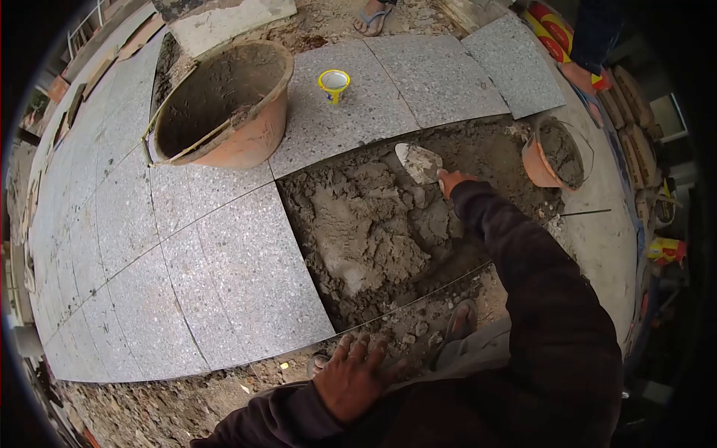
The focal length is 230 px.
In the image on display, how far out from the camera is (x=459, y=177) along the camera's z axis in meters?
0.421

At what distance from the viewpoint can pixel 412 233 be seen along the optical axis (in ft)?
1.721

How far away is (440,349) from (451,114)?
689mm

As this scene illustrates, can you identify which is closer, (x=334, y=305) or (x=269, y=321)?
(x=269, y=321)

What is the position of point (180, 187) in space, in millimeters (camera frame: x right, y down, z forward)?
(-485, -150, 500)

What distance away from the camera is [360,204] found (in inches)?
19.93

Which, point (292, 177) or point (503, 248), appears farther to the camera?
point (292, 177)

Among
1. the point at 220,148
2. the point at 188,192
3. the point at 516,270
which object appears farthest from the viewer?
the point at 188,192

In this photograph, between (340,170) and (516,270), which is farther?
(340,170)

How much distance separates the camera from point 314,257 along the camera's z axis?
531 millimetres

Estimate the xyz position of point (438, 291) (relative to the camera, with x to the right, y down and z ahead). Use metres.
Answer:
(0.229, 0.135, 0.579)

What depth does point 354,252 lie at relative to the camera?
21.28 inches

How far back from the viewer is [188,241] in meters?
0.498

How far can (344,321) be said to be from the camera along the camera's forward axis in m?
0.557

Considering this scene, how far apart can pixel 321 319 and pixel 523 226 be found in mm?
455

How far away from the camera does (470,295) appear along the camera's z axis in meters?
0.606

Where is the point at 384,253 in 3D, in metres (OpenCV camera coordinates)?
(0.072, 0.028, 0.525)

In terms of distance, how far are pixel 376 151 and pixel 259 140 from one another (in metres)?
0.291

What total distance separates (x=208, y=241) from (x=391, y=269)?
0.461m

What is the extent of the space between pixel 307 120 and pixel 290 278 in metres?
0.399

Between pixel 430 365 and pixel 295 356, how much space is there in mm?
393

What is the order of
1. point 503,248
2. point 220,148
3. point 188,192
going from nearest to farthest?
point 503,248 → point 220,148 → point 188,192

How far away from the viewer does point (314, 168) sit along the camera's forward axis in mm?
549
